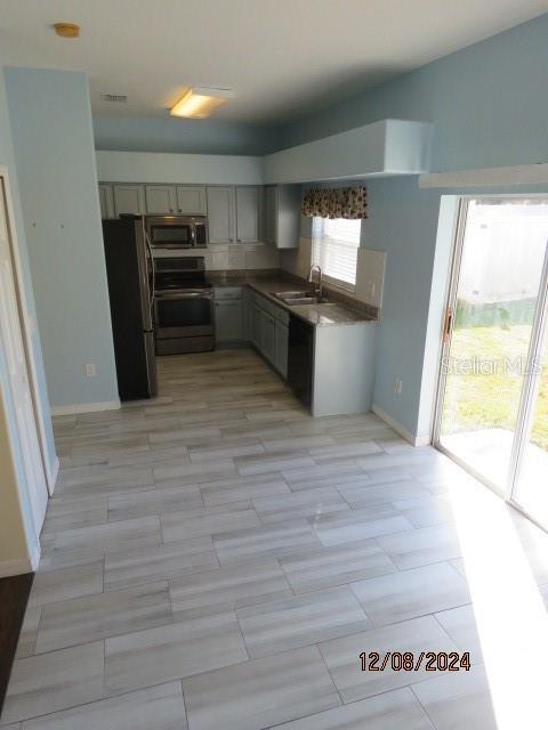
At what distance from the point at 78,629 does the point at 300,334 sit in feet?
9.49

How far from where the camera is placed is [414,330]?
3721 millimetres

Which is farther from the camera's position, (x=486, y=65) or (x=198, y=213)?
(x=198, y=213)

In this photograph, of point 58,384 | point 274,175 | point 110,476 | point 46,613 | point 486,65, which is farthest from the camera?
point 274,175

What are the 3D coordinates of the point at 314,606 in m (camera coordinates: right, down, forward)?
(0.19, 1.14, 2.29)

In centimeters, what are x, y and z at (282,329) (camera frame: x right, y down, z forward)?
(9, -37, 498)

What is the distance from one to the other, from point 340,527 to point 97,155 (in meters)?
4.68

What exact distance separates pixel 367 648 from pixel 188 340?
4.49m

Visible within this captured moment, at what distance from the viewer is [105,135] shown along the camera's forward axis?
5.67 metres

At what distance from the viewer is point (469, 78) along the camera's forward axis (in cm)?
295

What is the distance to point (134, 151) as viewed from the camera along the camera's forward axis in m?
5.80

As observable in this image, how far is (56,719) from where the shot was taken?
1.78 m

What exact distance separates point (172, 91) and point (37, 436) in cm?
318

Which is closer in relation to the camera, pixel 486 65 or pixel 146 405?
pixel 486 65

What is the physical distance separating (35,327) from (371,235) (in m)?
2.80

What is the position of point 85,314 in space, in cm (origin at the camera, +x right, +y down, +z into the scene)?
(-162, -44, 418)

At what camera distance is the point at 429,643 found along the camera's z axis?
209 cm

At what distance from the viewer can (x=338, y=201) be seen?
4.69 m

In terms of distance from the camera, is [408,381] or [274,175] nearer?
[408,381]

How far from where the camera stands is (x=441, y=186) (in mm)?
3229

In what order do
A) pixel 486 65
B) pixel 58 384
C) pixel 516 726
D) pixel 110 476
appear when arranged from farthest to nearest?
1. pixel 58 384
2. pixel 110 476
3. pixel 486 65
4. pixel 516 726

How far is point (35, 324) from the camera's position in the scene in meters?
3.32

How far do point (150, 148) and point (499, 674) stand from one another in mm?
5985
